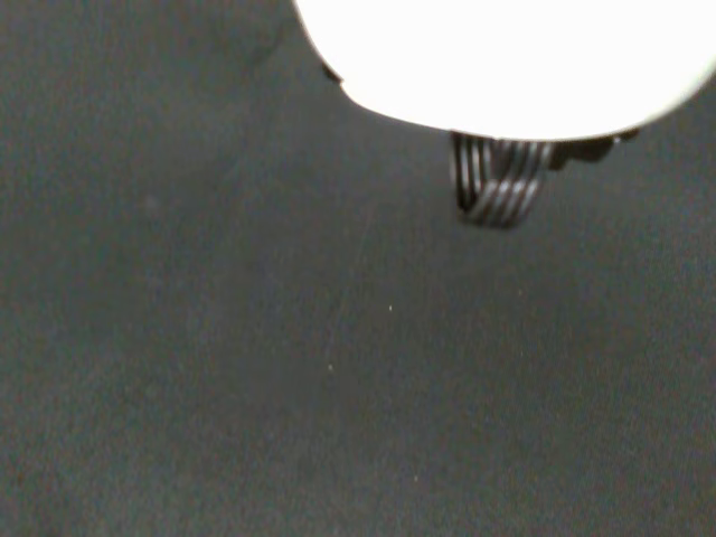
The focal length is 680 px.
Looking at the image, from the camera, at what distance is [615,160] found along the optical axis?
0.764 feet

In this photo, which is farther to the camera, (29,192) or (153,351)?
(29,192)

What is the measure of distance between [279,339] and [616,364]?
110mm

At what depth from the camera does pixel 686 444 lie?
0.679ft

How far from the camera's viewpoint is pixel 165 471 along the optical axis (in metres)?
0.226

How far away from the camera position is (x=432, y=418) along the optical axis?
219 mm

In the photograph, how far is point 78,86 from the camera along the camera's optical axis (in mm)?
270

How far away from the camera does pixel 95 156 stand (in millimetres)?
261

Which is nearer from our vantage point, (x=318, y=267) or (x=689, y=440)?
(x=689, y=440)

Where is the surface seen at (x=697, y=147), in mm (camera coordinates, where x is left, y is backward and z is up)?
(-112, -230, 41)

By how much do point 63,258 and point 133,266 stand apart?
1.08 inches

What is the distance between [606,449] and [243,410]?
11.6cm

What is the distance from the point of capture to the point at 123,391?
0.235 metres

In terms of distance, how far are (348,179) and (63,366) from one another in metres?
0.120

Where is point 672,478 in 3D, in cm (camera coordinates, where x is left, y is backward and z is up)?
(-9.3, -20.5, -6.2)

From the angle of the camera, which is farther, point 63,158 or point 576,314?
point 63,158

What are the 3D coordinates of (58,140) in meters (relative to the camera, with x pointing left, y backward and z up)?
(0.116, -0.265, 0.050)

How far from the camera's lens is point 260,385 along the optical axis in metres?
0.229

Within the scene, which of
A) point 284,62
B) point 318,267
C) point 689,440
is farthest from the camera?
point 284,62

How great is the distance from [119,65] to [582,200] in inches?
7.18

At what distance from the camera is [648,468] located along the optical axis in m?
0.207

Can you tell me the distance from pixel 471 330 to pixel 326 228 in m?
0.062

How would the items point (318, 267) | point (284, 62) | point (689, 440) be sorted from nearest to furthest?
point (689, 440) < point (318, 267) < point (284, 62)
